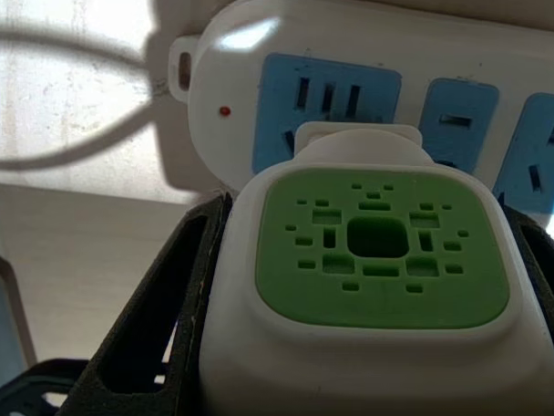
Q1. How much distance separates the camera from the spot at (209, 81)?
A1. about 15.5 cm

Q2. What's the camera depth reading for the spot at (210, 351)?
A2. about 8.2 cm

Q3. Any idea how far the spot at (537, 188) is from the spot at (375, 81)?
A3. about 5.6 cm

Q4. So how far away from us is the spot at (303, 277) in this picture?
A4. about 8.4 cm

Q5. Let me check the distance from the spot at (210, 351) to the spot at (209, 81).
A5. about 9.0 cm

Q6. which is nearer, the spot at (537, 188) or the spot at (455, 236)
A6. the spot at (455, 236)

